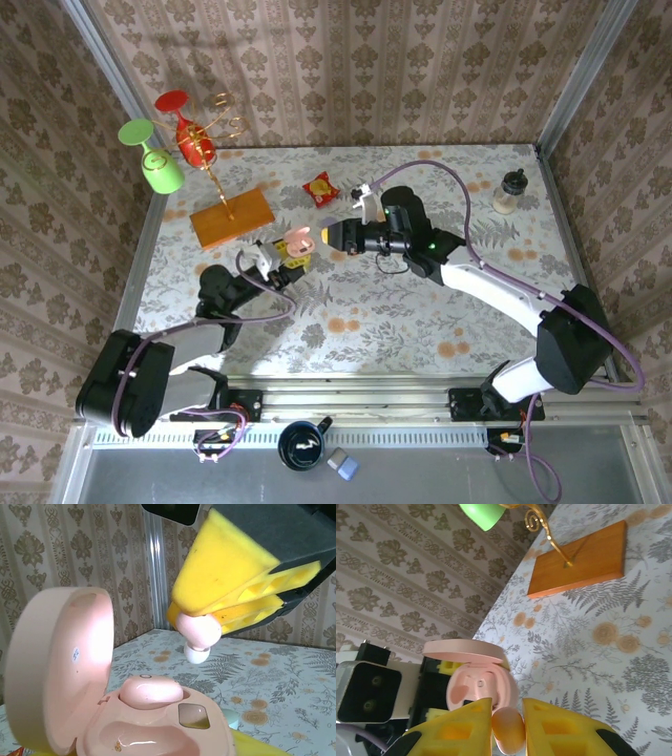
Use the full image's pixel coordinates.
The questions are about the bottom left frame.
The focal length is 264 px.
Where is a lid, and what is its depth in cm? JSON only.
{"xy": [61, 668], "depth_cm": 6.6}
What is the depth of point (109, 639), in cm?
9.4
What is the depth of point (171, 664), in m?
0.65
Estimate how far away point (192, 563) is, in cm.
10.4
